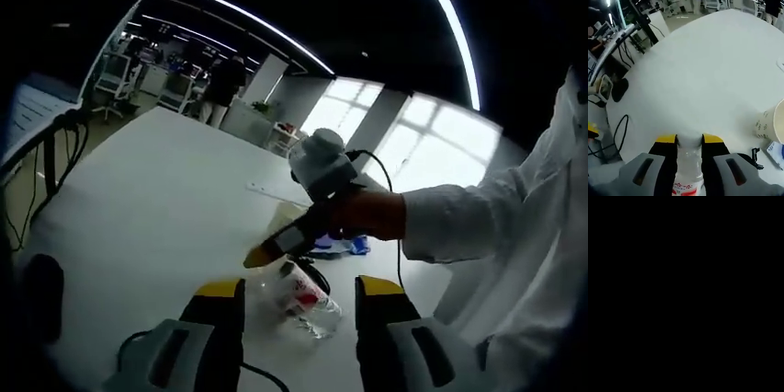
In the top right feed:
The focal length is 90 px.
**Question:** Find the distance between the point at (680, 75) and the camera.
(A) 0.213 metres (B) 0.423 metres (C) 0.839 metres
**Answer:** A

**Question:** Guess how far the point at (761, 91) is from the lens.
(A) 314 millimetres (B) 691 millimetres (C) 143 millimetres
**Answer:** C

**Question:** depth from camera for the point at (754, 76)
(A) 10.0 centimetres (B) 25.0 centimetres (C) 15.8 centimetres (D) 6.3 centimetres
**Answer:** C

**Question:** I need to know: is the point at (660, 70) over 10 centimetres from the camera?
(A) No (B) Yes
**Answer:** B

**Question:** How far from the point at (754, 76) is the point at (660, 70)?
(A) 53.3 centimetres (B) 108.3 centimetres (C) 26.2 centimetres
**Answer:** C

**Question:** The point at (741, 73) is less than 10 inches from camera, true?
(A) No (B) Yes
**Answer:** B

